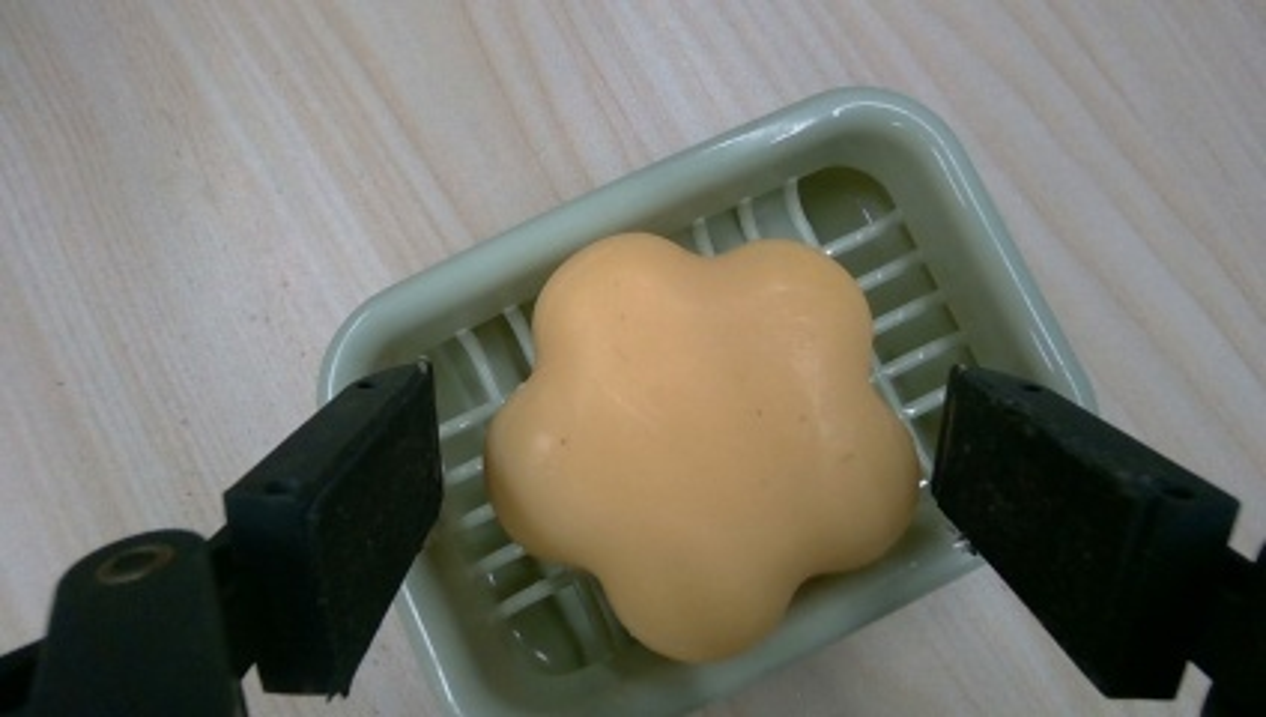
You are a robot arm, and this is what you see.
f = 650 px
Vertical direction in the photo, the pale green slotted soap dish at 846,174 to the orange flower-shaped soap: down.
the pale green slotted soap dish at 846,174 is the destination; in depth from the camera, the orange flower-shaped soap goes farther
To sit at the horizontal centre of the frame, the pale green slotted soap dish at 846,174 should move left.
